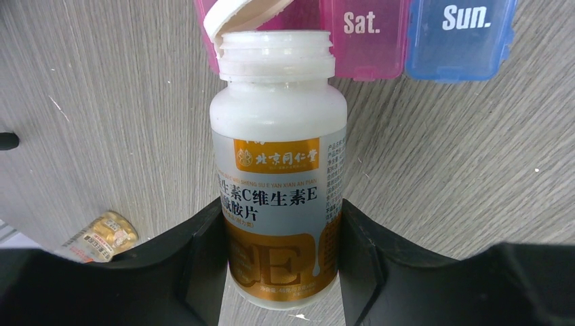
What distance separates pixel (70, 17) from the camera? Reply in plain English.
Pixel (70, 17) sits about 19 cm away.
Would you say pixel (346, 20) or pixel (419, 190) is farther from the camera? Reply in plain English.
I think pixel (419, 190).
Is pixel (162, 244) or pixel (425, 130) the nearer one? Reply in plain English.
Pixel (162, 244) is in front.
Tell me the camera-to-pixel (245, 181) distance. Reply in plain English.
I'd estimate 10 cm.
